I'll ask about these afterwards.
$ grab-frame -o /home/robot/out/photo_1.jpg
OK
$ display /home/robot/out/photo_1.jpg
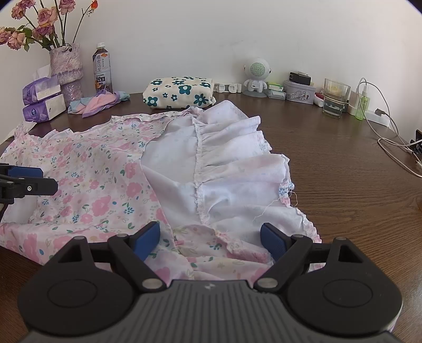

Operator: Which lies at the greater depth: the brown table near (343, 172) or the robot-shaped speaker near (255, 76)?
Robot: robot-shaped speaker
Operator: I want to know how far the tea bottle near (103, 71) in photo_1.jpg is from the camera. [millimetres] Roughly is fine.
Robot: 528
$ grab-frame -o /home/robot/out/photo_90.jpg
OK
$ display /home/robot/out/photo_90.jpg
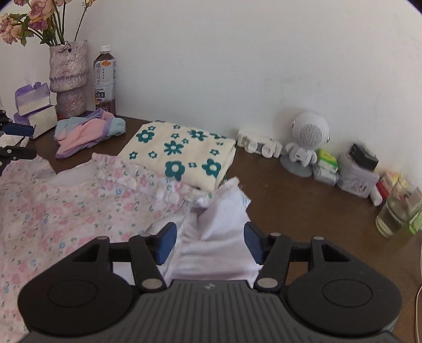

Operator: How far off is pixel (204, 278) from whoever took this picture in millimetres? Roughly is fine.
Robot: 185
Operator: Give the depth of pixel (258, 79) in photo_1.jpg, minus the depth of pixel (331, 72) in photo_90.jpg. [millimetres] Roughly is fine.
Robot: 246
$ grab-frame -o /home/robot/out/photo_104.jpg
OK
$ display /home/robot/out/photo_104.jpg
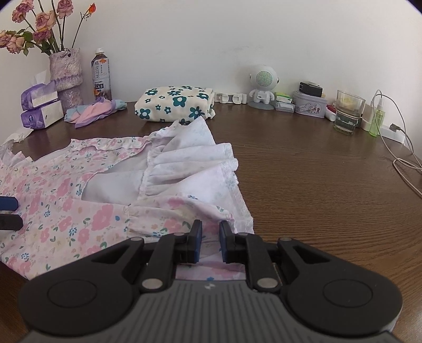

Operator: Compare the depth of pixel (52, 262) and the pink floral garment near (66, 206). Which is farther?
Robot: pink floral garment near (66, 206)
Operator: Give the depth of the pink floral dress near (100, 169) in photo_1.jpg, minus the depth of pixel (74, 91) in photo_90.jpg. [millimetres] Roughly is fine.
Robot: -223
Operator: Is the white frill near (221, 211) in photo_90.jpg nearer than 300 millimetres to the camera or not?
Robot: yes
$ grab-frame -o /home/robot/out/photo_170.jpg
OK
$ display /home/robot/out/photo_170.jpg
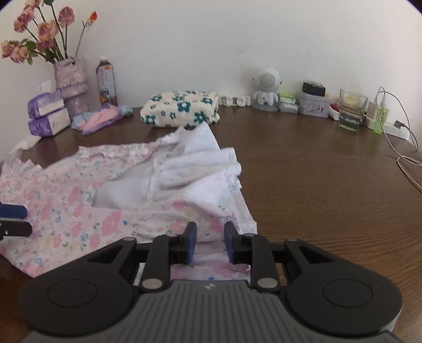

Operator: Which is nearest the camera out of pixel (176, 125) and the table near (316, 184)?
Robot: table near (316, 184)
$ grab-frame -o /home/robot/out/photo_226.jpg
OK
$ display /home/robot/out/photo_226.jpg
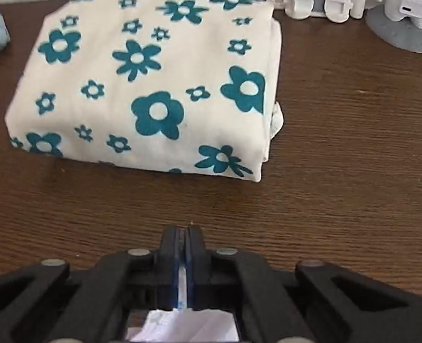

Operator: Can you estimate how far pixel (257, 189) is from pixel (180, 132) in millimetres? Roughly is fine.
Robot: 62
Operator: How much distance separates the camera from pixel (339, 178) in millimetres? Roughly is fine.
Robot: 247
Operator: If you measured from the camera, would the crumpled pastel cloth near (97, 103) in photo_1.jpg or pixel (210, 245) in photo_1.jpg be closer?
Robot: pixel (210, 245) in photo_1.jpg
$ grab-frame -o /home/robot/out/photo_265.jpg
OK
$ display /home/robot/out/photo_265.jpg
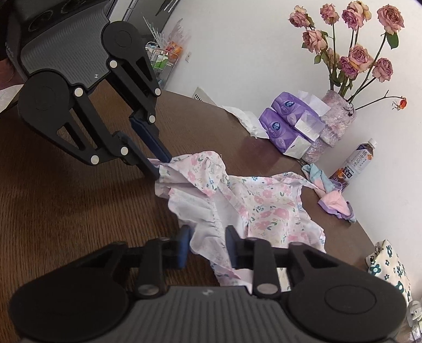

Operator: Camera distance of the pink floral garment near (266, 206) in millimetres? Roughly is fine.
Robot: 262
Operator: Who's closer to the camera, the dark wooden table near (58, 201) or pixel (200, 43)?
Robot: dark wooden table near (58, 201)
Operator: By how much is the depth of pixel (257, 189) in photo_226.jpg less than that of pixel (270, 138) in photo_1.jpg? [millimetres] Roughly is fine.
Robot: 82
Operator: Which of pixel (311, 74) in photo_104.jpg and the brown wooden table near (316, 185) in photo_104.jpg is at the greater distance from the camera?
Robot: pixel (311, 74) in photo_104.jpg
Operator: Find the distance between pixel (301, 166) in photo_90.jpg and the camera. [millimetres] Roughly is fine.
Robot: 406
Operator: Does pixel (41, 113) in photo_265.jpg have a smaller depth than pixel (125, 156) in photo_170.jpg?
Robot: yes
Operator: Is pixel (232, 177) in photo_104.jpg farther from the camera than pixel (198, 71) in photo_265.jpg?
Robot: no
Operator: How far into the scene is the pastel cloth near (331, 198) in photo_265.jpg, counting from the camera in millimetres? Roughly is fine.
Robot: 412
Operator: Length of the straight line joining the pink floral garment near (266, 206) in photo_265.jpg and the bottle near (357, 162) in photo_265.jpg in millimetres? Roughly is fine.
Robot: 429
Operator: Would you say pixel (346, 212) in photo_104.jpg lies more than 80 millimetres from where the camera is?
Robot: yes
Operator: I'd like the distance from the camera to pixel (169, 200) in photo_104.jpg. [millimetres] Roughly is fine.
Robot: 156
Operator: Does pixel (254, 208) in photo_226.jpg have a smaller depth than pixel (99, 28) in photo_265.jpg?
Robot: no
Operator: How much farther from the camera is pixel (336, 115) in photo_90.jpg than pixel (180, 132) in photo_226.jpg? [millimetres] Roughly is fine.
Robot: 155
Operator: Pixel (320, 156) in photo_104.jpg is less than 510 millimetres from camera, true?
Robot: yes
